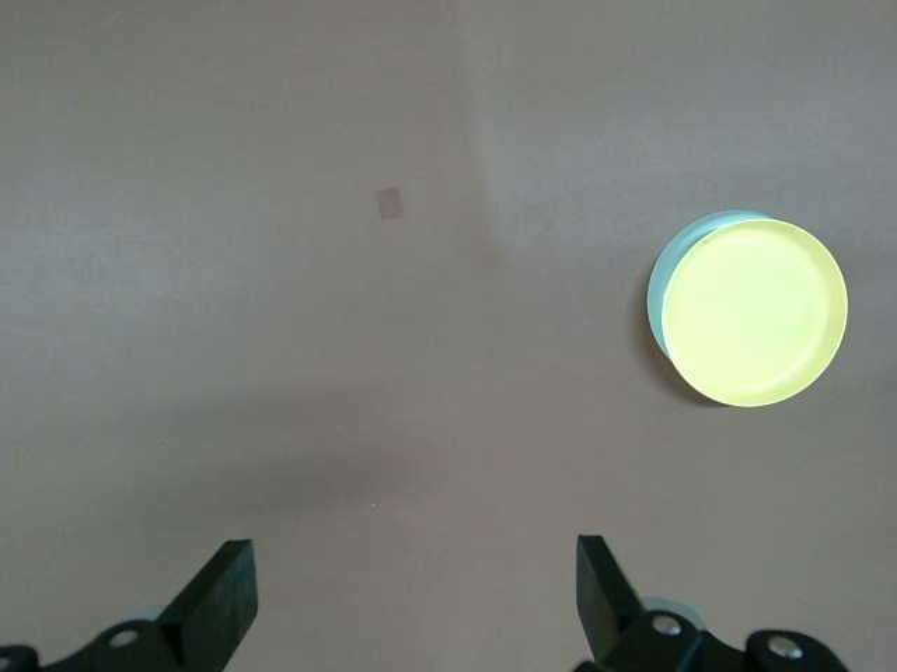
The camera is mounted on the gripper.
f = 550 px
Let's figure out how wide the yellow plate is.
(a) 17.6 inches
(b) 7.2 inches
(c) 11.2 inches
b
